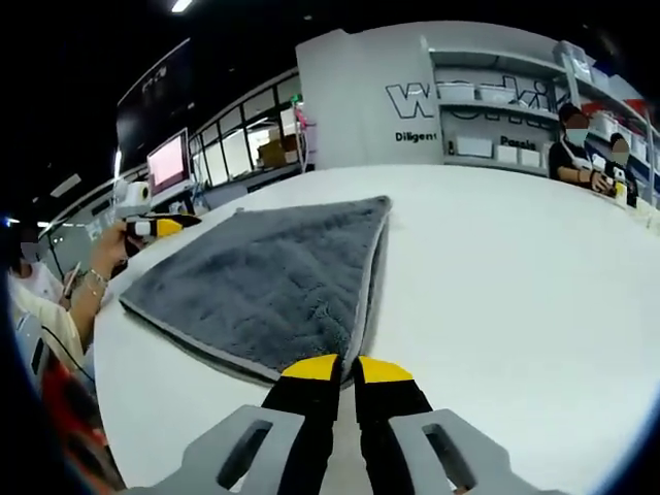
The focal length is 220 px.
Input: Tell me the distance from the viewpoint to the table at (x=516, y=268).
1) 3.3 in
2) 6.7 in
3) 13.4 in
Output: 2
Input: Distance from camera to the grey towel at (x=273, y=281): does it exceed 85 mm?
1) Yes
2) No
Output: 1
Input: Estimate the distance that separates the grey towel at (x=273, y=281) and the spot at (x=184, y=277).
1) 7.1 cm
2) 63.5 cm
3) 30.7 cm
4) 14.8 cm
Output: 4
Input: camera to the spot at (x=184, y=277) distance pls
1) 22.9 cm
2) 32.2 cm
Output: 1
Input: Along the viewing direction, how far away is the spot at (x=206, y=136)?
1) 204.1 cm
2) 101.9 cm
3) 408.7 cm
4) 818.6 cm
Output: 3
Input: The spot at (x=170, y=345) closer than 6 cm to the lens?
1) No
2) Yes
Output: 1
